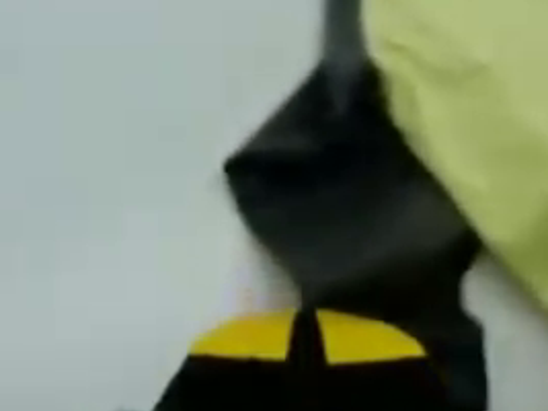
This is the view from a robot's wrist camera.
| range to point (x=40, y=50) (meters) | 0.256 |
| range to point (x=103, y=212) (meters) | 0.199 |
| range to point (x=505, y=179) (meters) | 0.196 |
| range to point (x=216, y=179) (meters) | 0.210 |
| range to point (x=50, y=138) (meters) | 0.220 |
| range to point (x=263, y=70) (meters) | 0.247 |
